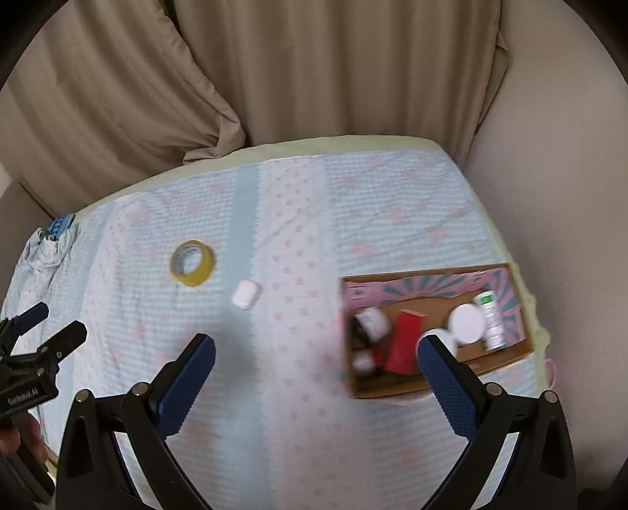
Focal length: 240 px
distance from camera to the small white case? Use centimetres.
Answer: 44.3
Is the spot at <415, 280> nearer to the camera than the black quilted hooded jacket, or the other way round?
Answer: Not in view.
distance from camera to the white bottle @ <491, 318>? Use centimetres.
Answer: 33.0
